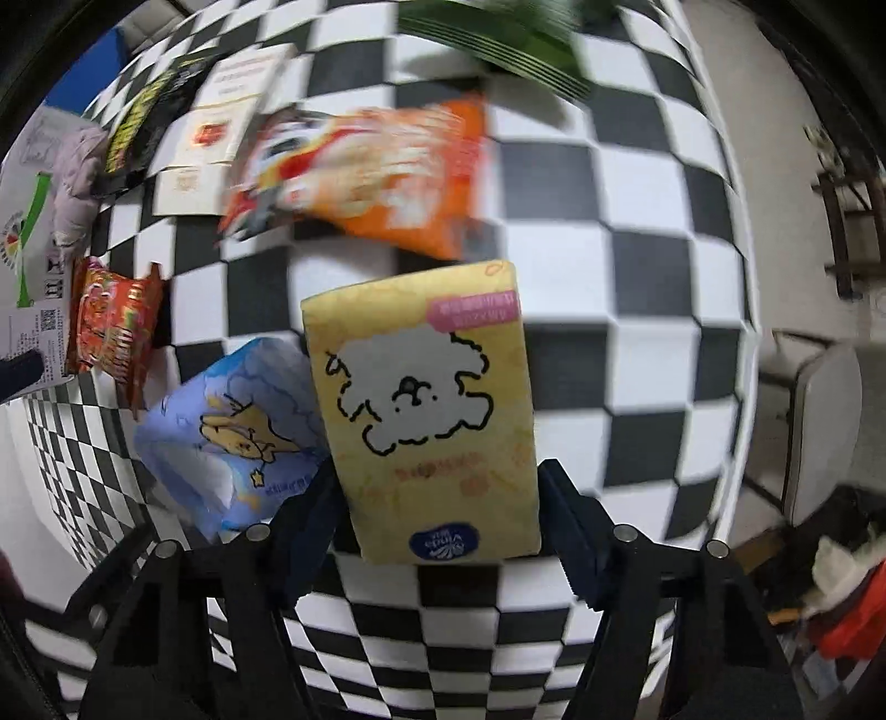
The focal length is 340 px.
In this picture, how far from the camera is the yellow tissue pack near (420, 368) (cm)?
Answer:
7.9 centimetres
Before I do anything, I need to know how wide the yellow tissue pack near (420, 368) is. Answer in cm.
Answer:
5.2 centimetres
